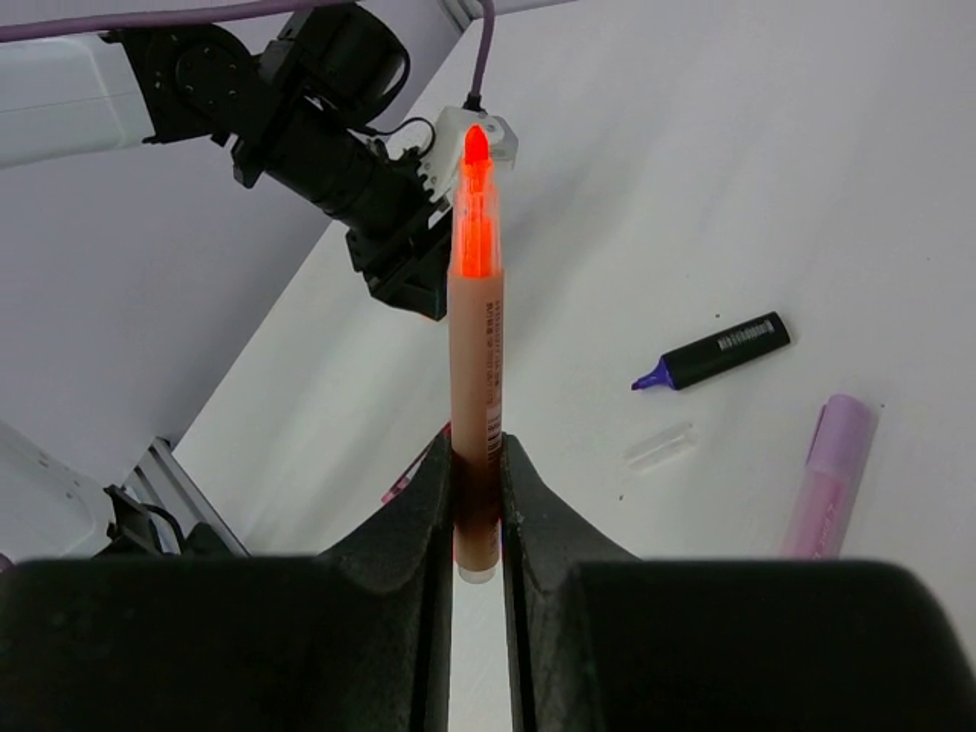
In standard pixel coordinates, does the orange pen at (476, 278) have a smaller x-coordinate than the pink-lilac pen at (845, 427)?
Yes
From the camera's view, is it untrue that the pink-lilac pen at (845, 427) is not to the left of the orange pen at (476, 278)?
No
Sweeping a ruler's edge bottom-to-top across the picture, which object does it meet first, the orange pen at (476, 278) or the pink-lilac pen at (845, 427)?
The pink-lilac pen
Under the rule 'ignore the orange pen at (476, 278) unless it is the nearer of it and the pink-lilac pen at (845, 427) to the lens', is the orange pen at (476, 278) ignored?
No
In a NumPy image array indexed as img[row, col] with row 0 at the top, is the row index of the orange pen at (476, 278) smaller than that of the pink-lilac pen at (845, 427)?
Yes
